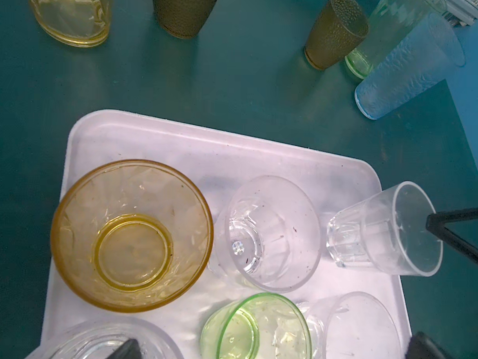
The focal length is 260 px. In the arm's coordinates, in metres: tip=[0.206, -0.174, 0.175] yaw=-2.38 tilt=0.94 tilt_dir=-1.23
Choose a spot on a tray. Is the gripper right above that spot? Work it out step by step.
Tray: at (219, 158)
Where the gripper would land: (179, 324)
Gap right in the image: about 0.023 m
Gap up in the image: about 0.148 m
Image right, in the arm's axes = (cos(yaw), sin(yaw)) = (cos(-2.38), sin(-2.38)) = (-0.724, -0.690)
Image up, in the arm's axes = (-sin(yaw), cos(yaw)) = (0.690, -0.724)
Move = gap right * image right + gap up * image up = 0.023 * (-0.724, -0.690) + 0.148 * (0.690, -0.724) = (0.085, -0.123) m
Target = tip + move = (0.206, -0.174) + (0.085, -0.123) = (0.291, -0.297) m
Length of the move = sqrt(0.085^2 + (-0.123)^2) = 0.150 m
Lined up (within 0.02 m)? 0.150 >= 0.02, so no
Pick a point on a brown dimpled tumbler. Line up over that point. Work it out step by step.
Brown dimpled tumbler: at (339, 30)
Where the gripper would land: (179, 324)
Gap right in the image: about 0.153 m
Gap up in the image: about 0.333 m
Image right, in the arm's axes = (cos(yaw), sin(yaw)) = (cos(-2.38), sin(-2.38)) = (-0.724, -0.690)
Image up, in the arm's axes = (-sin(yaw), cos(yaw)) = (0.690, -0.724)
Move = gap right * image right + gap up * image up = 0.153 * (-0.724, -0.690) + 0.333 * (0.690, -0.724) = (0.119, -0.347) m
Target = tip + move = (0.206, -0.174) + (0.119, -0.347) = (0.325, -0.521) m
Length of the move = sqrt(0.119^2 + (-0.347)^2) = 0.367 m
Already lined up (within 0.02 m)? 0.367 >= 0.02, so no
